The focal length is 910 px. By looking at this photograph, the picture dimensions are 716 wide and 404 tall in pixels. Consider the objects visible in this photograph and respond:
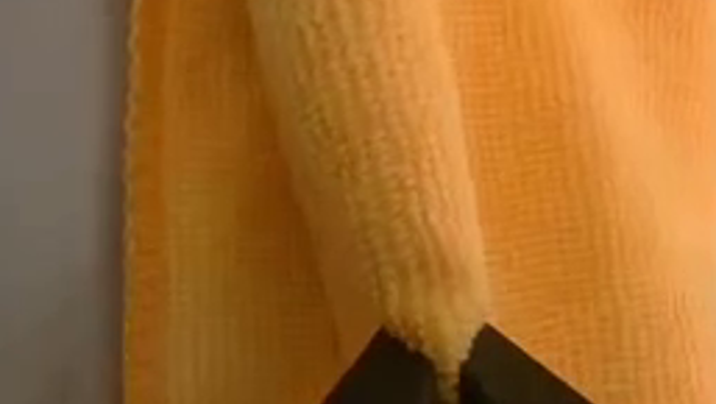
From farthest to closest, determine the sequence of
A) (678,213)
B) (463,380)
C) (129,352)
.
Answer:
(678,213), (129,352), (463,380)

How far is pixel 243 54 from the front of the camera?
12.0cm

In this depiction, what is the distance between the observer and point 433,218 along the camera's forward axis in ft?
0.33

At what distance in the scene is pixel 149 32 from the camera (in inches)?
4.64

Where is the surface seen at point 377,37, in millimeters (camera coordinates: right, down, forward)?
(2, -19, 104)

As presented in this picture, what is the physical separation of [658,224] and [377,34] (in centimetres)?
5.4

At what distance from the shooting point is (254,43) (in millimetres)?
120

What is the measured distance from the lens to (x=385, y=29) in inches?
4.11

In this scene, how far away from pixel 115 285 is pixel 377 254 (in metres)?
0.04

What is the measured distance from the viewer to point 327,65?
104 millimetres

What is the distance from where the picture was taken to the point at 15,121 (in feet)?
0.36

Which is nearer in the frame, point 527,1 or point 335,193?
point 335,193

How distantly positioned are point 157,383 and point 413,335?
37 millimetres

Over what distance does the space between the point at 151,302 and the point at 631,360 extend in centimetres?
6.5

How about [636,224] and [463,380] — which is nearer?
[463,380]

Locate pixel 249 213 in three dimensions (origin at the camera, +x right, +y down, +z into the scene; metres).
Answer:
(-0.014, 0.001, 0.118)

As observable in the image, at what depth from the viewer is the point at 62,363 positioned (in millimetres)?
112

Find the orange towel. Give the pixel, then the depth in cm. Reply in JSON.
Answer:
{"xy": [422, 310], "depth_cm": 9.8}
